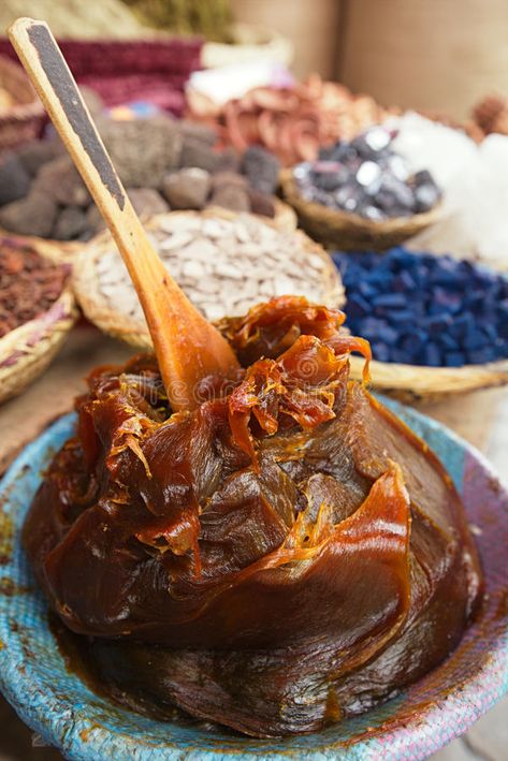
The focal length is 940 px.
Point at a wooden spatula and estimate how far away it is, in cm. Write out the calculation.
Pixel: (140, 257)
Endpoints: (20, 18), (194, 405)
Size in pixels = sqrt((194 - 20)^2 + (405 - 18)^2) = 424 px
Actual size ≈ 25.4 cm
Distance = focal length * actual size / size in pixels = 940 * 25.4 / 424 = 56.3 cm
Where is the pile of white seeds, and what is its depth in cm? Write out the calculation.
Pixel: (226, 264)
Endpoints: (97, 264), (333, 266)
Size in pixels = sqrt((333 - 97)^2 + (266 - 264)^2) = 236 px
Actual size ≈ 21.1 cm
Distance = focal length * actual size / size in pixels = 940 * 21.1 / 236 = 84.0 cm
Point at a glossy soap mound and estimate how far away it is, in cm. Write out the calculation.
Pixel: (254, 537)
Endpoints: (47, 482), (476, 595)
Size in pixels = sqrt((476 - 47)^2 + (595 - 482)^2) = 444 px
Actual size ≈ 25.1 cm
Distance = focal length * actual size / size in pixels = 940 * 25.1 / 444 = 53.1 cm
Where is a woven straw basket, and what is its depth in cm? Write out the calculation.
Pixel: (133, 324)
Endpoints: (75, 292), (331, 262)
Size in pixels = sqrt((331 - 75)^2 + (292 - 262)^2) = 258 px
Actual size ≈ 22.1 cm
Distance = focal length * actual size / size in pixels = 940 * 22.1 / 258 = 80.5 cm
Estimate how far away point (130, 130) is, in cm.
107.2
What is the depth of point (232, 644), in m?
0.536
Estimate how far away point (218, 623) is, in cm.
52.5
